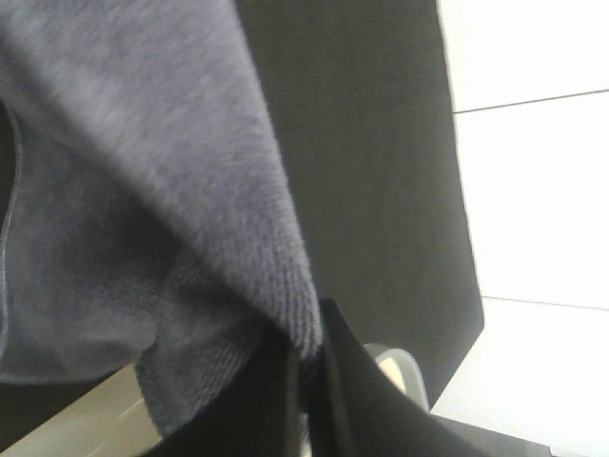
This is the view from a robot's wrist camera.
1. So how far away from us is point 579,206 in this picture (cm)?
about 78.6cm
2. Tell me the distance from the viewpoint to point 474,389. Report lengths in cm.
about 94.6cm
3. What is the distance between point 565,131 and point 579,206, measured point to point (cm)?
about 12.9cm
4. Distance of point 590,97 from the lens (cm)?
about 70.3cm
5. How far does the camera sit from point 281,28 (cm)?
about 48.9cm
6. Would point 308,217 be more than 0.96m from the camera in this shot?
no
